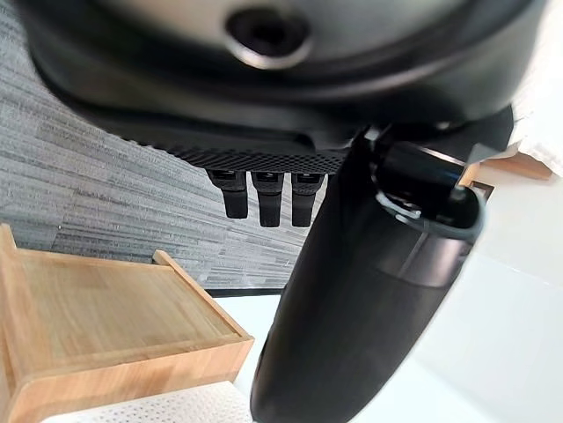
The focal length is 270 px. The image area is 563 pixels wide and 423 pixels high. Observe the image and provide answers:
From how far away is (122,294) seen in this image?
496 mm

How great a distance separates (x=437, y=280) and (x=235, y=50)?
0.07 metres

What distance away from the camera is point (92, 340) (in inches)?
14.80

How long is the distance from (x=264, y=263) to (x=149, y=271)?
0.51m

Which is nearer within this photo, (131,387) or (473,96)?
(473,96)

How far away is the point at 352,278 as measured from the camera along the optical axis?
6.2 centimetres

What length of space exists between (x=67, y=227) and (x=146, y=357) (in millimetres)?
379

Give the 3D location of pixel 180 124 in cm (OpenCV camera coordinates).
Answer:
(-2.8, -2.4, 6.7)

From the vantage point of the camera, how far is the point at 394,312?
6.3 centimetres

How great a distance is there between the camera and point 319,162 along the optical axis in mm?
95

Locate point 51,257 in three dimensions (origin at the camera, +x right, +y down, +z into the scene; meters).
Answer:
(-0.455, 0.067, 0.499)

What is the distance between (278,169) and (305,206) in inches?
3.11

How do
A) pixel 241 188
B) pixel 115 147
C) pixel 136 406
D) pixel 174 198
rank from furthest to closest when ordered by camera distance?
pixel 174 198, pixel 115 147, pixel 136 406, pixel 241 188

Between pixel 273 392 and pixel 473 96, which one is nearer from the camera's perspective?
pixel 473 96

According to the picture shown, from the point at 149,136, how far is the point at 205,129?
0.02 metres

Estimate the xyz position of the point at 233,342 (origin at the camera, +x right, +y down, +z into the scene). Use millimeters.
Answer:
(-119, 236, 523)

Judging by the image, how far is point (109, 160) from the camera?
1.913 ft

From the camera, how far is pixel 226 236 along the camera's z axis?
2.943 ft

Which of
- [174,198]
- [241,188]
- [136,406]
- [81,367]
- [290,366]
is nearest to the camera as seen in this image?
[290,366]

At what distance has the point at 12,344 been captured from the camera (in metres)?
0.34

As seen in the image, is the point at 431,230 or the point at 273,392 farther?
the point at 273,392

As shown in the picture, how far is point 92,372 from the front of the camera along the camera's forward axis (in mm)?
336

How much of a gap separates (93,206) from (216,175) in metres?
0.60
